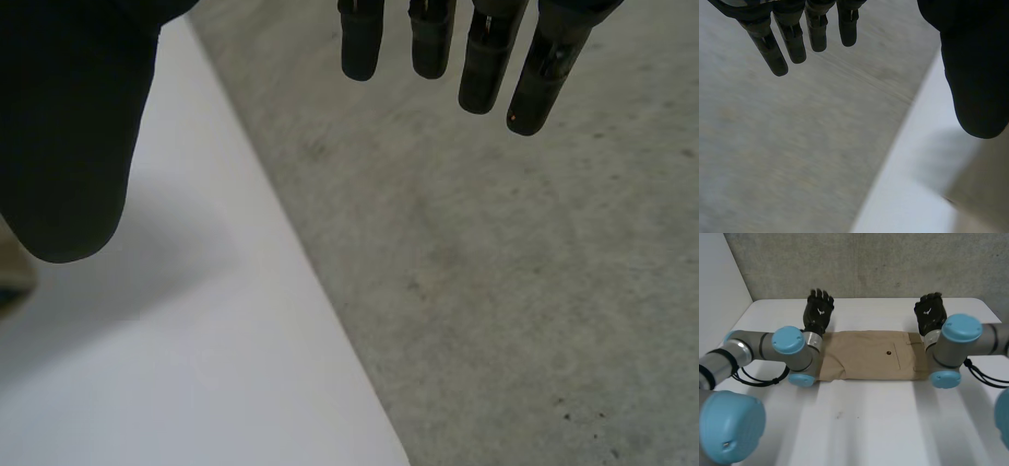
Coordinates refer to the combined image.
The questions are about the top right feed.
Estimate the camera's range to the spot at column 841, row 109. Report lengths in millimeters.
492 mm.

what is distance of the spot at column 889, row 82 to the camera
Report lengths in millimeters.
508 mm.

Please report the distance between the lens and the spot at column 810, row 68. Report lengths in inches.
19.3 in.

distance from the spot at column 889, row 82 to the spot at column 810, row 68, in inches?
8.3 in.

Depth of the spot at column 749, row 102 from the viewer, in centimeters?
47.1 cm.

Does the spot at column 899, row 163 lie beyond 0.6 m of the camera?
No.

